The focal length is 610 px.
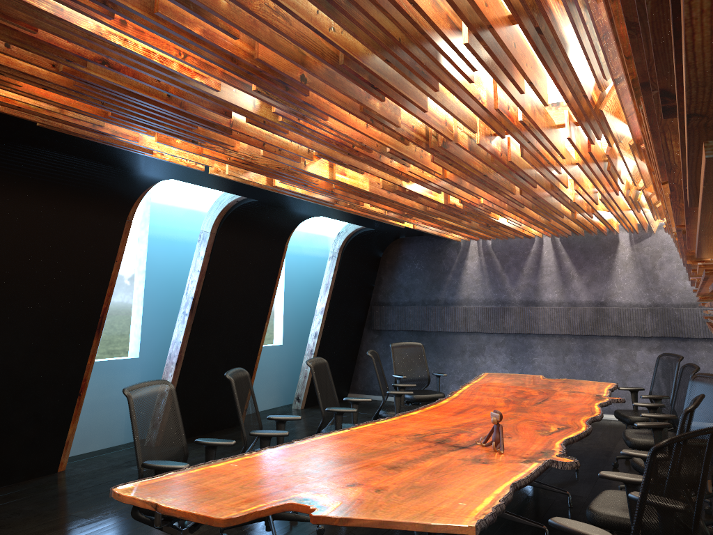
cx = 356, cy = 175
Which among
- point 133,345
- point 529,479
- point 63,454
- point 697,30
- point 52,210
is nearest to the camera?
point 697,30

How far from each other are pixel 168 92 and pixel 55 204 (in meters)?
3.11

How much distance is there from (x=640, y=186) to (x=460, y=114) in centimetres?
411

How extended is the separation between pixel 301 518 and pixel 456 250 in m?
7.15

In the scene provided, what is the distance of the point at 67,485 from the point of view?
235 inches

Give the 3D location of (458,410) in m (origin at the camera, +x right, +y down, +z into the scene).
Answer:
(0.92, 2.12, 5.53)

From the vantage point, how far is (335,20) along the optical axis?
2569 mm

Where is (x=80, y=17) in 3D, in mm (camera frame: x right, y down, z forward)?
(-1201, -690, 2656)

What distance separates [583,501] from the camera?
18.3 feet

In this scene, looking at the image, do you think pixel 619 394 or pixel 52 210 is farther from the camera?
pixel 619 394

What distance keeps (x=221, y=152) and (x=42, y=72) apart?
1.71m

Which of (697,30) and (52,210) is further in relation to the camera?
(52,210)

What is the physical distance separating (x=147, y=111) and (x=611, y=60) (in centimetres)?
267

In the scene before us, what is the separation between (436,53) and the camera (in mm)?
3007

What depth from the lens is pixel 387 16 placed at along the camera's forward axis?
8.37ft

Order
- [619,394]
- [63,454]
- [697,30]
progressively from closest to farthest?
[697,30] < [63,454] < [619,394]

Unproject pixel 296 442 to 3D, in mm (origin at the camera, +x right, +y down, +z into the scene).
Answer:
(-411, 1835, 4212)

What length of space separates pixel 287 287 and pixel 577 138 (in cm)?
764

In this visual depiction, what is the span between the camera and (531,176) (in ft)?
18.5

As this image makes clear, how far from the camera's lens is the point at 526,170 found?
549cm

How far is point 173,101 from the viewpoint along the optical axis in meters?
3.70

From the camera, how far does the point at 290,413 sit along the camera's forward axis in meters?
10.0

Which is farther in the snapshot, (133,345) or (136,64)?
(133,345)
